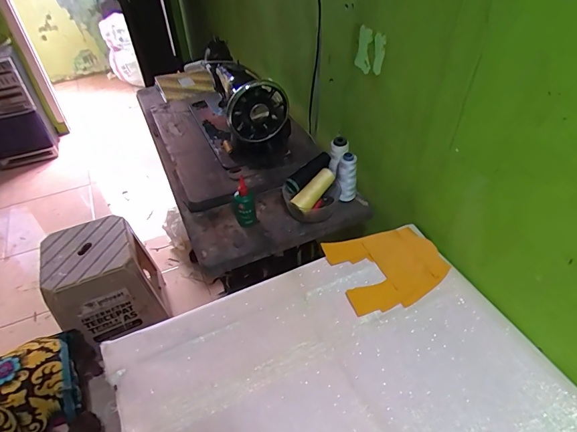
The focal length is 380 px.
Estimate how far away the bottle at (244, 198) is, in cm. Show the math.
Endpoints: (240, 176), (247, 226)
Real span ≈ 10.5 cm
Span in pixels = sqrt((247 - 240)^2 + (226 - 176)^2) = 50 px
Distance = focal length * real span / span in pixels = 380 * 10.5 / 50 = 79.8 cm
